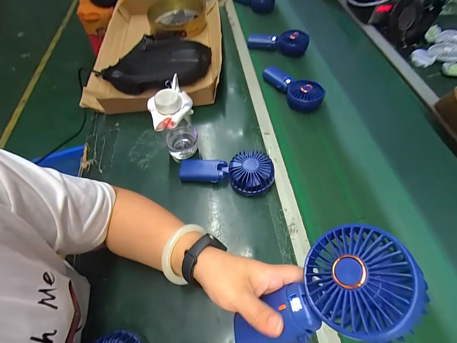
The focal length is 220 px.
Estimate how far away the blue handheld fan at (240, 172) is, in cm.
44.8
